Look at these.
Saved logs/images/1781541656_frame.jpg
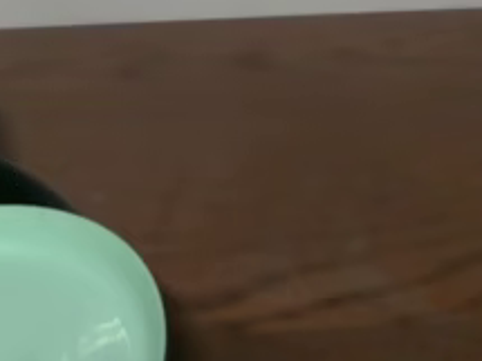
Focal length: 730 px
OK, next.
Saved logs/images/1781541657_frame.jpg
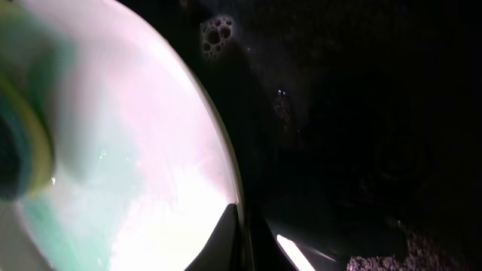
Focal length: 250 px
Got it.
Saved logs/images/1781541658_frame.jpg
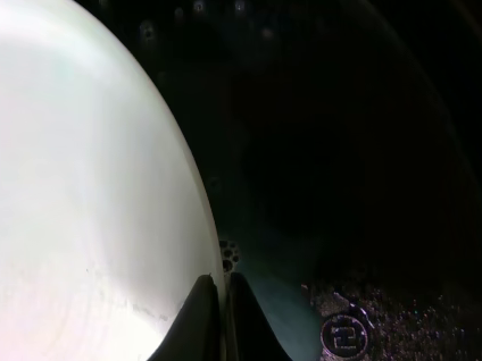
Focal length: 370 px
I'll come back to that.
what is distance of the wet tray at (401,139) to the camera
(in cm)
11.0 cm
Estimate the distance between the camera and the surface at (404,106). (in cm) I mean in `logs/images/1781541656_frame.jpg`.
49.6 cm
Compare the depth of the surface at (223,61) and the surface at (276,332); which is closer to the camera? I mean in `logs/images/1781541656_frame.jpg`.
The surface at (276,332)
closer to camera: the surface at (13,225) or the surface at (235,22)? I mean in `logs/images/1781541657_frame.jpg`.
The surface at (235,22)
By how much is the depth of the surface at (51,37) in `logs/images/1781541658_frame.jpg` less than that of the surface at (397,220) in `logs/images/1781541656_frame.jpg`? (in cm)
28.8 cm
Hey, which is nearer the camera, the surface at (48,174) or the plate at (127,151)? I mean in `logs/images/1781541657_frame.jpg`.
The plate at (127,151)
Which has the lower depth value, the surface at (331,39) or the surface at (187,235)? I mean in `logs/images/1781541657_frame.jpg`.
The surface at (331,39)
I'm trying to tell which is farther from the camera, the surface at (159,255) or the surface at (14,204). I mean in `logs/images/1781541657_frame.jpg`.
The surface at (14,204)
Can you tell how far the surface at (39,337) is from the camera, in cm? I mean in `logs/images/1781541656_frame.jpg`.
30.3 cm
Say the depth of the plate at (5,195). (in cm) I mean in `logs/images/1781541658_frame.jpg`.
11.6 cm
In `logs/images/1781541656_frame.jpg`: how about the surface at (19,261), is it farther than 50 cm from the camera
No
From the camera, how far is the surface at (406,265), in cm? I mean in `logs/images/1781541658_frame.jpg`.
11.2 cm
